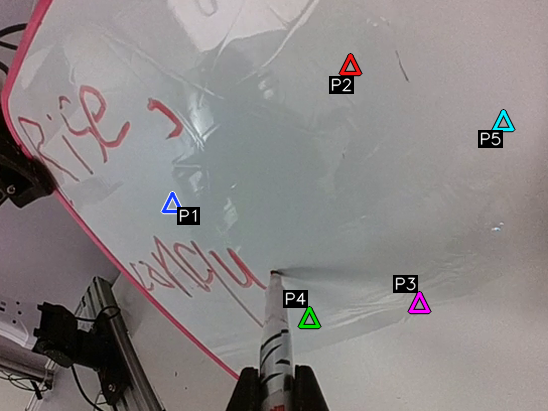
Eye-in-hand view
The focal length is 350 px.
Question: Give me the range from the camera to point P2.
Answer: around 7.8 centimetres

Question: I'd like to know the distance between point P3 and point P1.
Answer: around 10.6 centimetres

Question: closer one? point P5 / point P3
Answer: point P5

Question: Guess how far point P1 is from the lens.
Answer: around 14.0 centimetres

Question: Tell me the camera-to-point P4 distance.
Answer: around 15.6 centimetres

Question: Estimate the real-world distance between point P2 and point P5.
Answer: around 4.1 centimetres

